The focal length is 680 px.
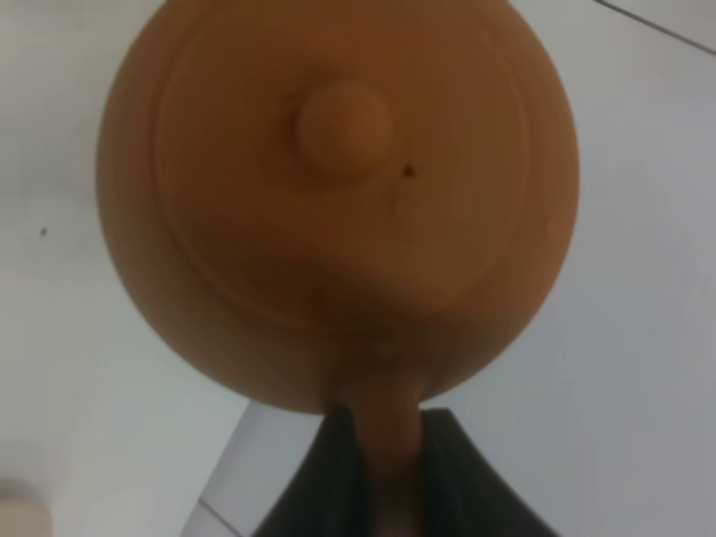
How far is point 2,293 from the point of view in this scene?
8.30 inches

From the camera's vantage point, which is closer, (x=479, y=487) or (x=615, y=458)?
(x=479, y=487)

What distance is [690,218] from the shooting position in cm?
41.3

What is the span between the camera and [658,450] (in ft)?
1.437

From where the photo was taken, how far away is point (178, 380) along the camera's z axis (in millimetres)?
333

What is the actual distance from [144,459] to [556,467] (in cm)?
25.9

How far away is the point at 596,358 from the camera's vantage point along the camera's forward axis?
0.434m

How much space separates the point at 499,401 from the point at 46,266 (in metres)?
0.304

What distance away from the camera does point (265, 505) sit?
478mm

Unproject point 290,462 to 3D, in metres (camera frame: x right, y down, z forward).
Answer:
(-0.049, 0.134, 0.473)

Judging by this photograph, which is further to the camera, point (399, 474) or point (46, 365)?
point (46, 365)

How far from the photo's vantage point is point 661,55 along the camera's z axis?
0.399 meters

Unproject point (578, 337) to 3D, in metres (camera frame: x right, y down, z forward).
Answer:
(0.138, 0.043, 0.432)

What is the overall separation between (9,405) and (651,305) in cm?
35.5

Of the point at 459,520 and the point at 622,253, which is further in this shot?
the point at 622,253

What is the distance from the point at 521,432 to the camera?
1.458 ft

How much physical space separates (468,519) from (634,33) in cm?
38.6

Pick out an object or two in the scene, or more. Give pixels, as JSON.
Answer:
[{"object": "brown teapot", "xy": [336, 201]}]
